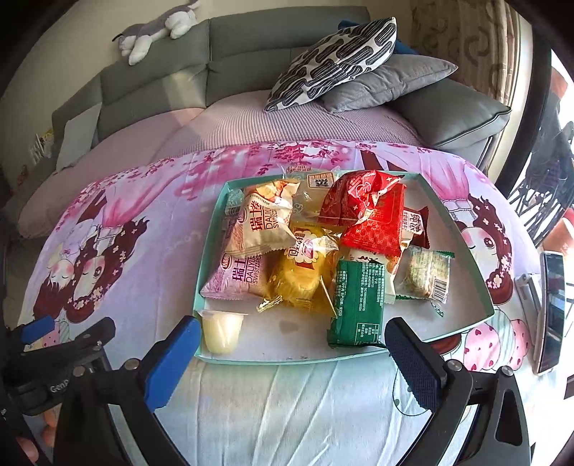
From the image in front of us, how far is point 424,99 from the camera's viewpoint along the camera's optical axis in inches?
15.65

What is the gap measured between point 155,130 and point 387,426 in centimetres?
99.5

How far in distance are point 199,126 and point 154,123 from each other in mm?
418

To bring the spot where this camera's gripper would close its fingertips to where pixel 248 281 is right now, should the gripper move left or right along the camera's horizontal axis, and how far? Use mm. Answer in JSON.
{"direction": "left", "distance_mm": 39}

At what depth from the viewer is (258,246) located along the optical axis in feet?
0.612

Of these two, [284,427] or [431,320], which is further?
[431,320]

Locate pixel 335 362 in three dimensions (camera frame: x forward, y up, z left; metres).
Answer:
(0.171, -0.094, -0.038)

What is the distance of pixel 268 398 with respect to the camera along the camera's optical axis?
155 mm

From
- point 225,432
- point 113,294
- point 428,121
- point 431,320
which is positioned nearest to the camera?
point 225,432

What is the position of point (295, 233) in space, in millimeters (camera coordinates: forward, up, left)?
(202, 18, -4)

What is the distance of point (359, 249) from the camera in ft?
0.702

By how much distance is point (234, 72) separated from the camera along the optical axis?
2.303 feet

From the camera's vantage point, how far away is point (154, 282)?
9.14 inches

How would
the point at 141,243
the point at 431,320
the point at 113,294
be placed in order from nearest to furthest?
the point at 431,320
the point at 113,294
the point at 141,243

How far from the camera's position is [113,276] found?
241mm

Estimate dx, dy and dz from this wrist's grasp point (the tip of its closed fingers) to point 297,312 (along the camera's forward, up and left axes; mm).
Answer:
(74, -19, -6)

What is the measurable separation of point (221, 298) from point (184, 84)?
3.484 ft

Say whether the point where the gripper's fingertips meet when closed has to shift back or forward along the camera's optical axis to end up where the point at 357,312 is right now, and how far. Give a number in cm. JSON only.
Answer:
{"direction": "forward", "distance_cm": 3.7}

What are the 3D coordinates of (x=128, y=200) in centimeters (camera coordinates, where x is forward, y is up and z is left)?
(34.1, 10.5, 31.9)

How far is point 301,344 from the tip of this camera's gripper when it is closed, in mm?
72

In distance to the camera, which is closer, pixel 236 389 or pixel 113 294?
pixel 236 389

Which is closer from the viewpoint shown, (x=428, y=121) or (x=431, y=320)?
(x=431, y=320)

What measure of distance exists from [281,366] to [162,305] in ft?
0.484

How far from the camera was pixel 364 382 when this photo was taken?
15.8cm

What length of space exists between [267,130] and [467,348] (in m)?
0.537

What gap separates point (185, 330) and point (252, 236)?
107 mm

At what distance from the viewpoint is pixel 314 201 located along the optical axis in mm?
235
